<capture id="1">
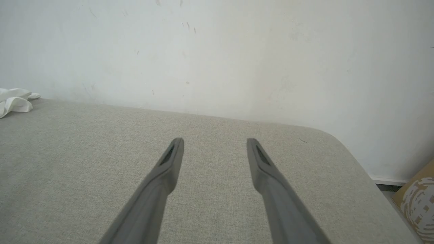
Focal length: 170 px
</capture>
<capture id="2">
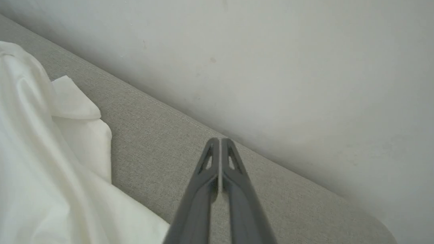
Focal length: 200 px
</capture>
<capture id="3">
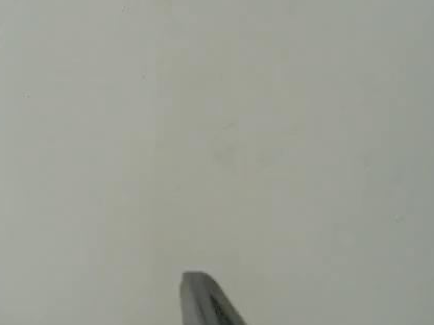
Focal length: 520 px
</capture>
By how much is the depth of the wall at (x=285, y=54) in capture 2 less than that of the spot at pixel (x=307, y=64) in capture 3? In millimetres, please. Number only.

272

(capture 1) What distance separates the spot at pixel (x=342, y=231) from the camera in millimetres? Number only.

222

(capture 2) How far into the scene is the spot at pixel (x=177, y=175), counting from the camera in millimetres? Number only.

249

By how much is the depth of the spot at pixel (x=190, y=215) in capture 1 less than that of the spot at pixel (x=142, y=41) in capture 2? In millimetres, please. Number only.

104

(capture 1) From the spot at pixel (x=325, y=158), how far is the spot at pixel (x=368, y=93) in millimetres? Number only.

307

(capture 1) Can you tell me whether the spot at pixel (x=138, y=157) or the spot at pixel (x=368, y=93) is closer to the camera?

spot at pixel (x=138, y=157)

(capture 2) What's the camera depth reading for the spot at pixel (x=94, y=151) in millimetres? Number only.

219

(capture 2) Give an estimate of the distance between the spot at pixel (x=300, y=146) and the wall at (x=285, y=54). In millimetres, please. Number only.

185

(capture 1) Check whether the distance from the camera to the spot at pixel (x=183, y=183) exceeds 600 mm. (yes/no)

no

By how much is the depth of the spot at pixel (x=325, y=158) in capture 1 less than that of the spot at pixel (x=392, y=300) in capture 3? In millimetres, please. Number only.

224

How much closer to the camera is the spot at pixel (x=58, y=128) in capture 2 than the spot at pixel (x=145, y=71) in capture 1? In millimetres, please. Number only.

325

